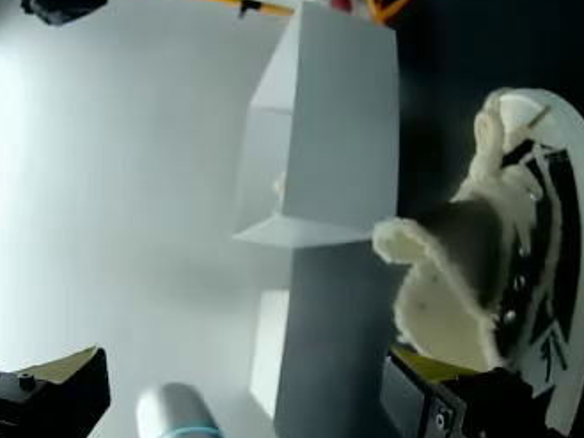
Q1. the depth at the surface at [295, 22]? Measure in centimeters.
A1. 47cm

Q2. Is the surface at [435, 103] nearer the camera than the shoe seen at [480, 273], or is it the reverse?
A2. the shoe seen at [480, 273]

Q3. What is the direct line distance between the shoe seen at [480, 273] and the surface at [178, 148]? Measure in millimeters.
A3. 1629mm

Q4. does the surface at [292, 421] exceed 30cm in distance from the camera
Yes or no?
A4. yes

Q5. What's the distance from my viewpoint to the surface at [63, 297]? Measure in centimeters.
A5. 137cm

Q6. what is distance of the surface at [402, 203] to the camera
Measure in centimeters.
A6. 42cm

